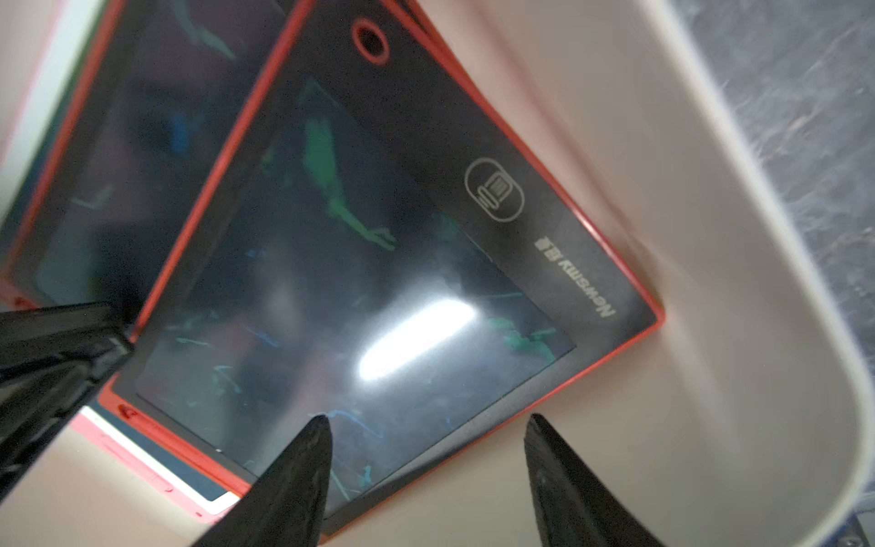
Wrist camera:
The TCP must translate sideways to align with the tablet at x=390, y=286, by 16mm to the left.
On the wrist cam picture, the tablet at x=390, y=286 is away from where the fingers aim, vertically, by 31mm up.
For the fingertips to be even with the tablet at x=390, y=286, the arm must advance 36mm.
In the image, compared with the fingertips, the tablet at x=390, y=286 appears higher.
